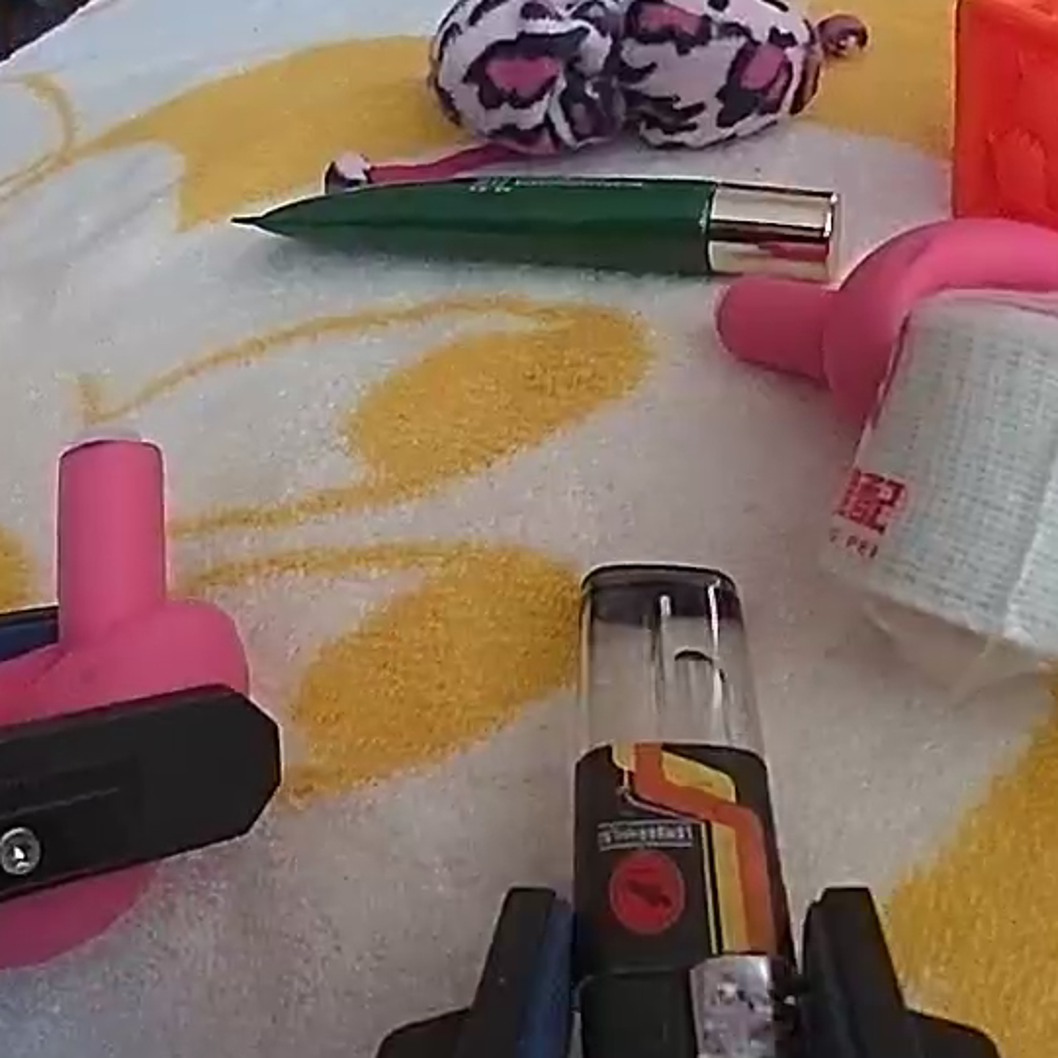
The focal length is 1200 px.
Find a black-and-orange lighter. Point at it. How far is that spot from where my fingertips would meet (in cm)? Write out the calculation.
Where the fingertips would meet: at (689, 951), depth ≈ 12.9 cm
Black-and-orange lighter: at (667, 832), depth ≈ 12.9 cm
Ahead = object depth - fingertip depth = 12.9 - 12.9 = 0.0 cm
Right of the fingertips ≈ -0.2 cm
Down from the fingertips ≈ -1.4 cm
Straight-line distance = √(ahead² + right² + down²) = √(0.0² + (-0.2)² + (-1.4)²) = 1.4 cm
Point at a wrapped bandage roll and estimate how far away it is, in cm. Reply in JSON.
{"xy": [1000, 499], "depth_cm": 13.5}
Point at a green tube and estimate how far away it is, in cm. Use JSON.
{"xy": [540, 225], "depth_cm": 22.7}
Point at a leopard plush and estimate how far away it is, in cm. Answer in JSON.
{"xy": [618, 49], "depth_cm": 23.8}
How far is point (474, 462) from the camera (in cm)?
20.1
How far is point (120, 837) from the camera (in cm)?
12.0
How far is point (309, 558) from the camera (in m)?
0.190
